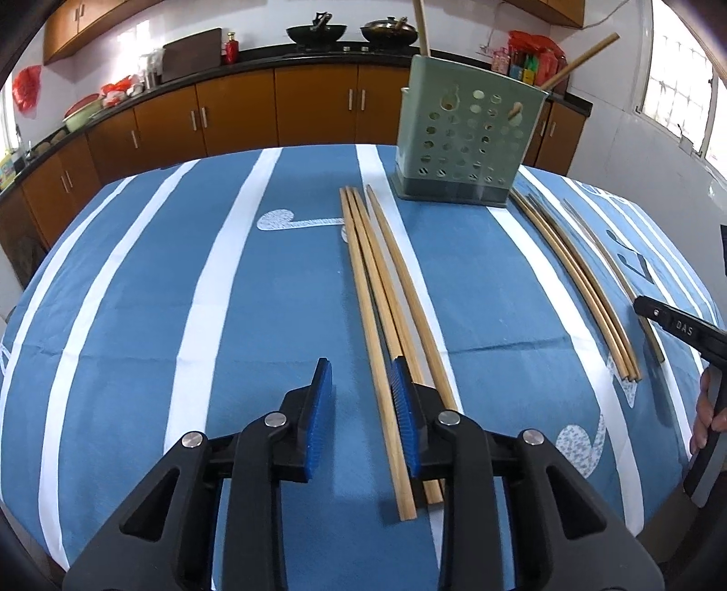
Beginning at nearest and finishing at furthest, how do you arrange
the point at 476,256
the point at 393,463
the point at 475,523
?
1. the point at 475,523
2. the point at 393,463
3. the point at 476,256

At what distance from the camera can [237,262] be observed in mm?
194

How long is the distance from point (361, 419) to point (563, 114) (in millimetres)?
2023

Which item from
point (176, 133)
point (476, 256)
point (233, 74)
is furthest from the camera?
point (176, 133)

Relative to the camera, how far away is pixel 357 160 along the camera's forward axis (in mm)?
324

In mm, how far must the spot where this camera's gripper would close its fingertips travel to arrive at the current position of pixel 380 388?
17

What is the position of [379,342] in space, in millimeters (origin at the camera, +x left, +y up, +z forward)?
(-9, -26, 157)

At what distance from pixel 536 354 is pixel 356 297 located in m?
0.125

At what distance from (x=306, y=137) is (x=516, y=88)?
125.2 centimetres

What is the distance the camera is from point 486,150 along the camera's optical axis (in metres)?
0.224

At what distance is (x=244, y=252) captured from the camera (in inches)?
7.93

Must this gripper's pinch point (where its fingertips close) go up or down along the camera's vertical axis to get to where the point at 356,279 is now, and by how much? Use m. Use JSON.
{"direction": "up", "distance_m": 0.045}

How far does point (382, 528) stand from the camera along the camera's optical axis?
91 millimetres

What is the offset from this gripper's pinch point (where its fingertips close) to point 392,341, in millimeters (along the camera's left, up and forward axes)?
(-17, 9, 23)

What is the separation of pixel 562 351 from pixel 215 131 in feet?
4.878

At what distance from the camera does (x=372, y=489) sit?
10.4cm

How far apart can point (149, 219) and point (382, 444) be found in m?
0.306

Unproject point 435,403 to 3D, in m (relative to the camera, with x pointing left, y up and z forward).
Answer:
(-0.024, -0.036, 0.086)

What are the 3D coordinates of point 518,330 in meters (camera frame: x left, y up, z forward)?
(-0.104, -0.024, 0.167)

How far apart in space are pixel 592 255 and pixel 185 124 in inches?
61.00

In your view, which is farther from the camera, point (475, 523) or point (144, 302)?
point (144, 302)

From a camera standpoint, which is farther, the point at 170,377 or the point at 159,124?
the point at 159,124

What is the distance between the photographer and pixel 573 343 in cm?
16.0

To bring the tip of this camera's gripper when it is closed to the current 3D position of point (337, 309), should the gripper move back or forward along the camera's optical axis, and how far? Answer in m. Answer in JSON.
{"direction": "forward", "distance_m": 0.040}

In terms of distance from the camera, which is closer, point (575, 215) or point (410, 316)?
point (410, 316)

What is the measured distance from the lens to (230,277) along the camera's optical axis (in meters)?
0.183

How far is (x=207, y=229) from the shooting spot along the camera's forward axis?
0.221 metres
